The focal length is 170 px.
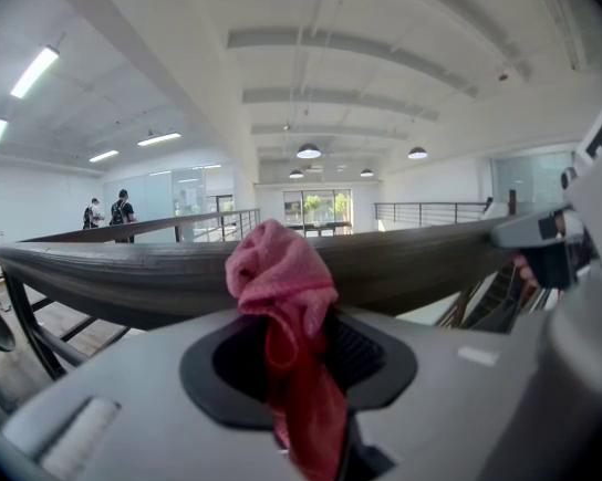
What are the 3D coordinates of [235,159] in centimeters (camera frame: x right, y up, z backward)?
(-140.4, 170.7, -308.8)

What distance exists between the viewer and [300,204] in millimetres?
7525

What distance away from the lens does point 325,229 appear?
316.22 inches

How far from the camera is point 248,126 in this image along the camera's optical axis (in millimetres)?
3840

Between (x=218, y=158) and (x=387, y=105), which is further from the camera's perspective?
(x=218, y=158)

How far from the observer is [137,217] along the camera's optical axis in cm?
379.5

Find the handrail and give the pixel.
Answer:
(114, 272)

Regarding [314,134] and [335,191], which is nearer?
[314,134]

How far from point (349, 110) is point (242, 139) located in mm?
2926

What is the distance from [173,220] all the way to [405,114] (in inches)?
215.49

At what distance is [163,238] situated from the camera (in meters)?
4.001

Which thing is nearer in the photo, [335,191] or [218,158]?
[218,158]

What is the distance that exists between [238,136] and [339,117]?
2.983 m

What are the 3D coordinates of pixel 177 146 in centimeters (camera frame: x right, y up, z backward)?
(-365.5, 270.3, -364.4)

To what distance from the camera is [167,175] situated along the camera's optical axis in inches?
149.18

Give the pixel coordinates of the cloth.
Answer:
[283,326]

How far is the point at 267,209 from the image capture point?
7.364 m

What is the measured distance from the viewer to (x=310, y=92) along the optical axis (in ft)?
9.003

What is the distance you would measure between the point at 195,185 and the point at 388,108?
5697 millimetres
